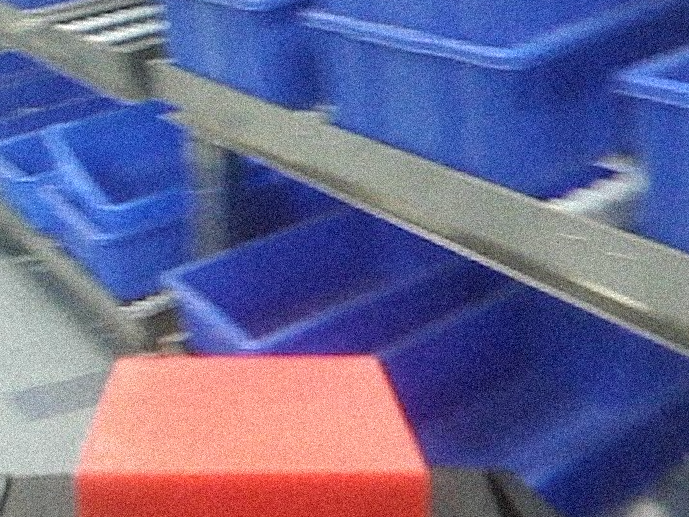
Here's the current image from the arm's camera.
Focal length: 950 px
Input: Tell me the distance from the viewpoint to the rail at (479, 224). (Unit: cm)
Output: 110.3 cm
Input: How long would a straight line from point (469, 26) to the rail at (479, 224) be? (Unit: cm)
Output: 21.6 cm
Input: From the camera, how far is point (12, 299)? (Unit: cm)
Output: 242.4 cm
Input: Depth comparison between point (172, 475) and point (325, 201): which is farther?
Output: point (325, 201)
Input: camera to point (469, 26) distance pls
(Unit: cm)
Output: 105.0 cm
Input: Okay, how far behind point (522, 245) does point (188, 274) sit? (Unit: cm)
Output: 68.5 cm
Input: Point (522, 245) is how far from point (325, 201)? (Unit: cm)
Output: 106.9 cm
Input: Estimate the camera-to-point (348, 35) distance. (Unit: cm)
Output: 118.5 cm
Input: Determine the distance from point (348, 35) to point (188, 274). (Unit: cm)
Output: 69.9 cm
